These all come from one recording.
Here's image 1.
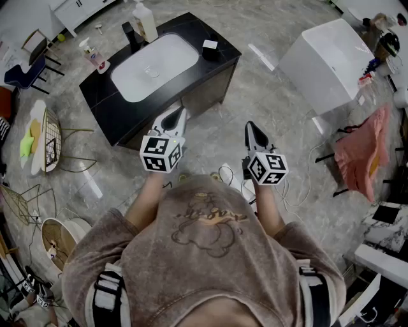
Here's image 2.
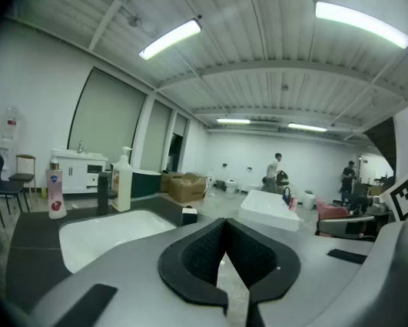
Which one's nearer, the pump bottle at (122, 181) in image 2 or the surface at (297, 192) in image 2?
the pump bottle at (122, 181) in image 2

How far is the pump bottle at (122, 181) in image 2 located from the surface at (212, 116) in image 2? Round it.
4.5 m

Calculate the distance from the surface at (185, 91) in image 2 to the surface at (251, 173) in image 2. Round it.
3.8 m

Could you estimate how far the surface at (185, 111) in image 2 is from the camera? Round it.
4.1 m

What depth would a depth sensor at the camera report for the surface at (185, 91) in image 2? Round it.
3.1 m

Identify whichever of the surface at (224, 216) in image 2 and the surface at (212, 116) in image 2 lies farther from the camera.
the surface at (212, 116) in image 2

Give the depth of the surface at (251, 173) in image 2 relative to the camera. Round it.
4.5 m

